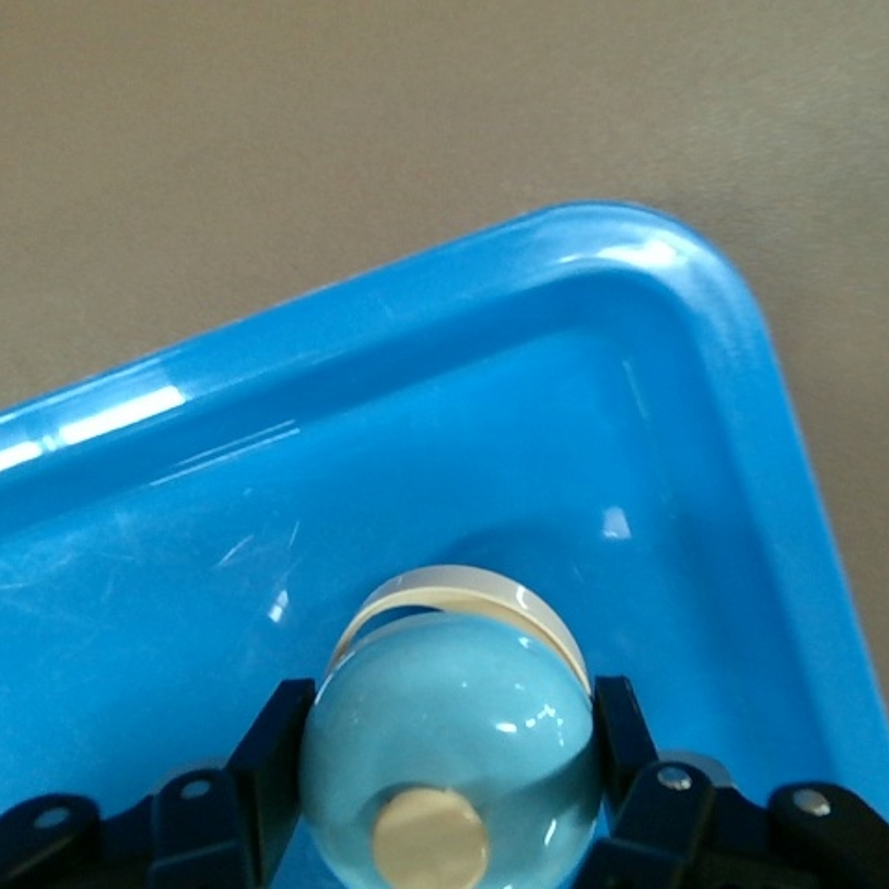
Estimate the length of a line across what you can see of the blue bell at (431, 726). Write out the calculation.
Actual size ≈ 5.1 cm
Endpoints: (306, 726), (593, 726)
Size in the image = 593 - 306 = 287 px
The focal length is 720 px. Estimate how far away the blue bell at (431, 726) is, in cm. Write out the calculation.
Depth = focal length · actual size / size in the image = 720 · 5.1 / 287 = 12.8 cm
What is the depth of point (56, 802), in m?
0.105
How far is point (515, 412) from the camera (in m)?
0.174
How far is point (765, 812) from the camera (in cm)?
10.9
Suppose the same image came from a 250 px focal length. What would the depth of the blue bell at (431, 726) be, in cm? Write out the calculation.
Depth = focal length · actual size / size in the image = 250 · 5.1 / 287 = 4.4 cm
